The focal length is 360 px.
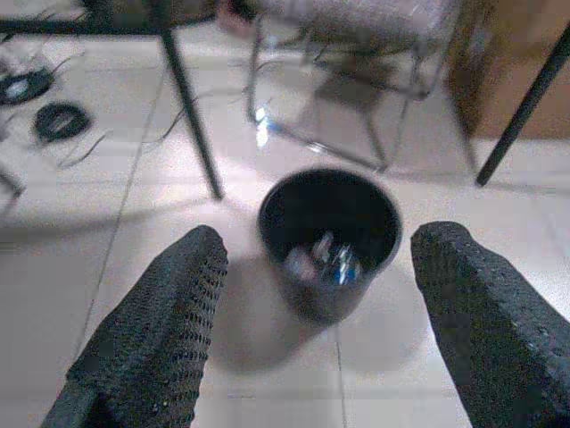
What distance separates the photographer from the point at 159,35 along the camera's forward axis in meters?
0.58

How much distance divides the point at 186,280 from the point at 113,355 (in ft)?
0.06

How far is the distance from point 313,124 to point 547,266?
0.70 metres

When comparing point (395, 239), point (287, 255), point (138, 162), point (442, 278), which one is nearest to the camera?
point (442, 278)

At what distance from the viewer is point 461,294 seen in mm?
76

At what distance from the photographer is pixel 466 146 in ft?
3.40

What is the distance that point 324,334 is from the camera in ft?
2.54

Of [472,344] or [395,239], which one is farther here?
[395,239]

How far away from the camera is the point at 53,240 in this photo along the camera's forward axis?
0.92 metres

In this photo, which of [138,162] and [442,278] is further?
[138,162]

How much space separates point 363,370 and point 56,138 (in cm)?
107.4

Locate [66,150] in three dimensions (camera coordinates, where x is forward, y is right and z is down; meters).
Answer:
(1.080, -0.650, -0.188)

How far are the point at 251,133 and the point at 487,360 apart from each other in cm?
106.3

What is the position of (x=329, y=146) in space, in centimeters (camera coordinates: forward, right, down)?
(104.7, 12.7, -19.4)

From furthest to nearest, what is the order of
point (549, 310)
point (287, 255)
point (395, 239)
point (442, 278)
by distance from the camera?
point (287, 255) > point (395, 239) > point (442, 278) > point (549, 310)

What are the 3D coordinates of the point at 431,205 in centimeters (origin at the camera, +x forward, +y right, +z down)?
(92.9, 37.4, -2.3)

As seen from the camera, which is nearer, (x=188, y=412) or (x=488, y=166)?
(x=188, y=412)

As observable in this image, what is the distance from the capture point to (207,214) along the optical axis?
938mm

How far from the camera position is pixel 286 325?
0.79 m

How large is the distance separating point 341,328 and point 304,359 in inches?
3.98

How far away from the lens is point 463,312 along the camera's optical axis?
0.245 feet

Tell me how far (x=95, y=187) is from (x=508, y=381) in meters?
1.10

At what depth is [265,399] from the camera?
0.71 meters
